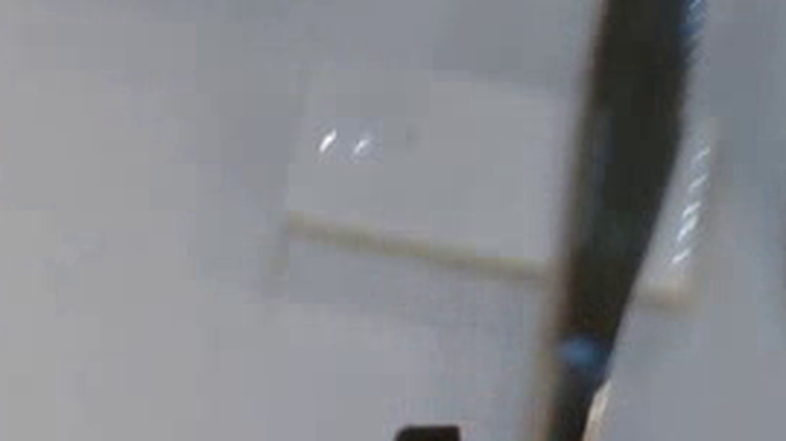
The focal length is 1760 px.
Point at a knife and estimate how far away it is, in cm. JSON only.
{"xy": [647, 21], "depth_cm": 30.3}
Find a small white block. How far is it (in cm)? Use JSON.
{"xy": [422, 179], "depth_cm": 30.1}
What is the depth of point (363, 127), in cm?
30.4
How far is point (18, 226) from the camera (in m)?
0.327
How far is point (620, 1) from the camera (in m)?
0.308
